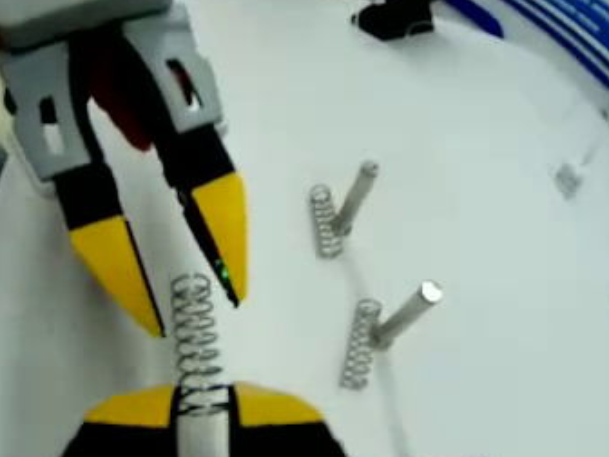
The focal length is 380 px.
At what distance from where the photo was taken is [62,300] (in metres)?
0.177

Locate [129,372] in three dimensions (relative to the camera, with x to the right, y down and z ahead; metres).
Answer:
(-0.084, 0.074, 0.167)

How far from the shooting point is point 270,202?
0.264 m

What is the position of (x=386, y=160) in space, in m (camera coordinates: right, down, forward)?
(0.075, -0.058, 0.331)

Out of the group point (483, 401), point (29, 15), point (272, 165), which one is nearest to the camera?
point (29, 15)

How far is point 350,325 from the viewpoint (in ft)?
0.727

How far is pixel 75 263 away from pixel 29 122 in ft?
0.354

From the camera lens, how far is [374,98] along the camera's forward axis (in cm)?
39.7

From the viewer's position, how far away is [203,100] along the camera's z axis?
0.460 feet

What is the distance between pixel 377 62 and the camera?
468 millimetres

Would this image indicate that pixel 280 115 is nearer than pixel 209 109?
No

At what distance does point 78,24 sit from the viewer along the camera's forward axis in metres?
0.115

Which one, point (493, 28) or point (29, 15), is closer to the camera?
point (29, 15)

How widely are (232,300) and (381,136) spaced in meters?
0.261

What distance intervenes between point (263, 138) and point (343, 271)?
130 mm

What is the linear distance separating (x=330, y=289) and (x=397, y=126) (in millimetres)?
213

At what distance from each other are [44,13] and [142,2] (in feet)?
0.135

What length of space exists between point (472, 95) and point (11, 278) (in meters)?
0.568

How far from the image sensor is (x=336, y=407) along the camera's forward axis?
189 mm

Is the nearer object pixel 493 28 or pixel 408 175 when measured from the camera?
pixel 408 175

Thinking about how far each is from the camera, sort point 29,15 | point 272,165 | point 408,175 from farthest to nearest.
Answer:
1. point 408,175
2. point 272,165
3. point 29,15

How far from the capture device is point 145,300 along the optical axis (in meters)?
0.122

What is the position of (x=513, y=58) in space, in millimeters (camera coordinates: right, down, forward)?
(516, -369, 735)
